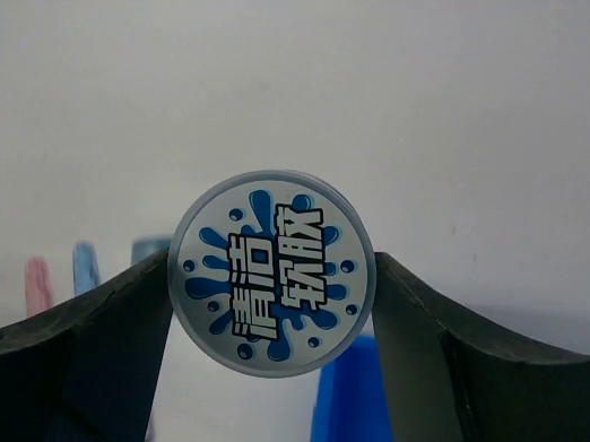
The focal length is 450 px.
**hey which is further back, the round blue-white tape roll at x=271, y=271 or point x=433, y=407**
the round blue-white tape roll at x=271, y=271

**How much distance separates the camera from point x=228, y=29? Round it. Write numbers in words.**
fifty-five centimetres

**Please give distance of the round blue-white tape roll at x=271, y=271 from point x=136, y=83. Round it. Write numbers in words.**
fifty centimetres

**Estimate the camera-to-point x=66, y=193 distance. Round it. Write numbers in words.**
fifty-three centimetres

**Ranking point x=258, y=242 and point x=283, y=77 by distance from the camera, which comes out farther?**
point x=283, y=77

